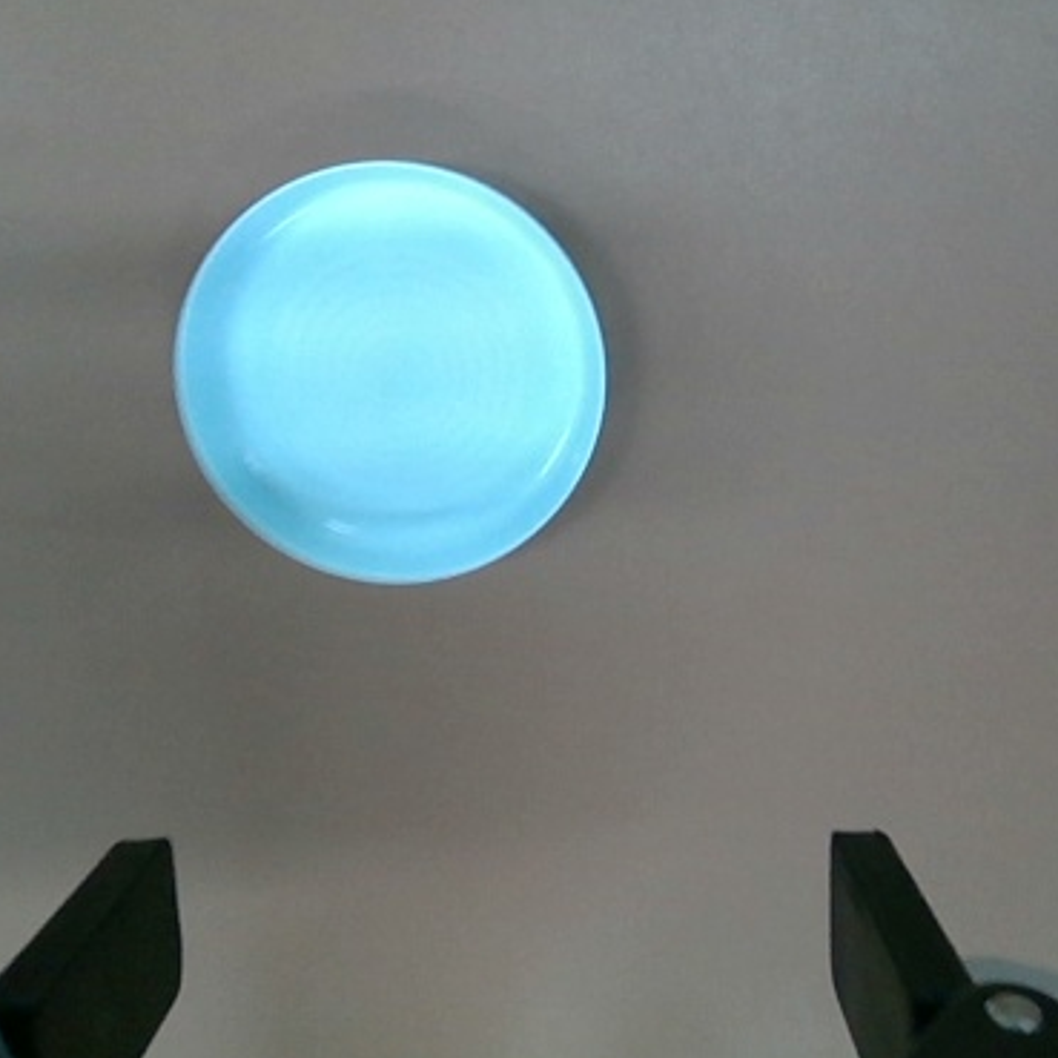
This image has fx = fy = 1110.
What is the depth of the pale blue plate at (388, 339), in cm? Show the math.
Actual span ~ 18.6 cm
Opposite edges: (176, 372), (603, 372)
Apparent span = 603 - 176 = 427 px
Depth = focal length * actual span / apparent span = 1110 * 18.6 / 427 = 48.4 cm
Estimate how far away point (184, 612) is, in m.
0.526
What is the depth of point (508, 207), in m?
0.465
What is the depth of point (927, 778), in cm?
55.0
